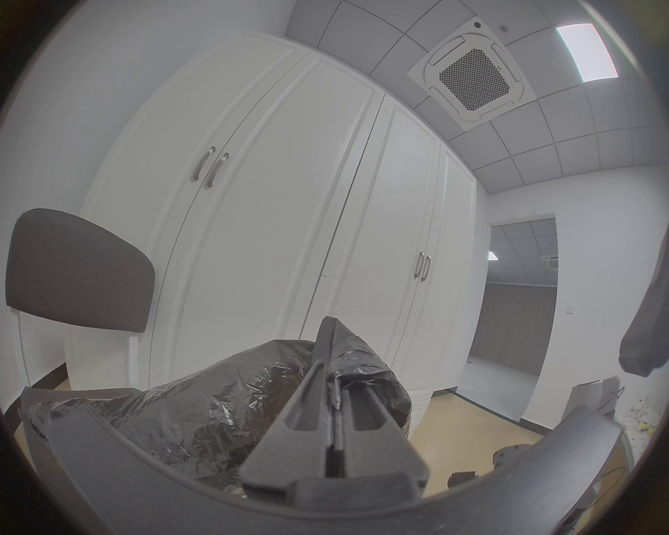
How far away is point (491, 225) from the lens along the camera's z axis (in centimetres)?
202.2

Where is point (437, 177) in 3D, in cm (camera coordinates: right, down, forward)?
(49.4, -43.3, 73.7)

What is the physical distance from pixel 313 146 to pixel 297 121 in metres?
0.105

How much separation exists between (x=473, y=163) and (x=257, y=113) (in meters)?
2.534

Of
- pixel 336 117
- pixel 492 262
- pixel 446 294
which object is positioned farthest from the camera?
pixel 492 262

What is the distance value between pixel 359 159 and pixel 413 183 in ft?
0.854

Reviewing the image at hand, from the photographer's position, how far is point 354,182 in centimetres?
55.9

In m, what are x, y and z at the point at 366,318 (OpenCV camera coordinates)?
(0.105, 0.167, 0.585)

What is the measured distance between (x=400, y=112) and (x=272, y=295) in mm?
954

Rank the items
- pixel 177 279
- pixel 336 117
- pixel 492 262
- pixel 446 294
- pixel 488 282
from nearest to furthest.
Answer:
pixel 177 279 → pixel 336 117 → pixel 446 294 → pixel 492 262 → pixel 488 282

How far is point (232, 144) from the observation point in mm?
408

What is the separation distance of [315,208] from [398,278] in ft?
1.239

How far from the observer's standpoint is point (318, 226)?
1.686ft

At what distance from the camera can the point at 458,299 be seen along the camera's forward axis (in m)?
0.807

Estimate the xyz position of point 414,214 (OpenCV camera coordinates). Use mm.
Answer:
(316, -214, 666)

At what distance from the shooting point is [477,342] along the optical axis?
173.48 inches

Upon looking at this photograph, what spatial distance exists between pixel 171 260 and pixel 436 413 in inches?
84.44

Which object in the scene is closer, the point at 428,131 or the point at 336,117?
the point at 336,117

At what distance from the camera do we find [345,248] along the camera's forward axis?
548 mm

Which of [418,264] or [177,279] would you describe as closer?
[177,279]

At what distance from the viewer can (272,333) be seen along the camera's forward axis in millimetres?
466

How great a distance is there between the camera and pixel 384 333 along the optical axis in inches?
24.39

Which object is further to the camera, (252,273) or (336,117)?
(336,117)
